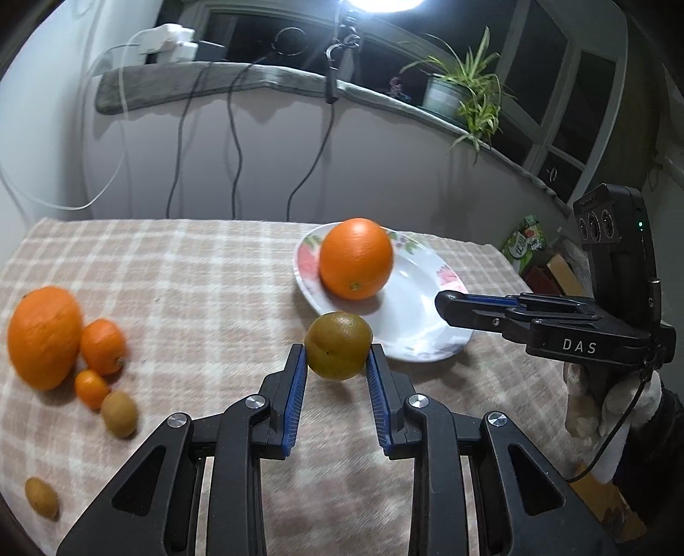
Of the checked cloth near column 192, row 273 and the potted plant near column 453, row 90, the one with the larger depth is the potted plant.
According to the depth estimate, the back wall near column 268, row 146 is 401mm from the camera.
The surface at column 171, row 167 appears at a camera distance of 361mm.
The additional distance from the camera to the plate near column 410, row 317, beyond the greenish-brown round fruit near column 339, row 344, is 133mm.
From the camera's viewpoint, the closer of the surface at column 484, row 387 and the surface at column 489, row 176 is the surface at column 484, row 387.
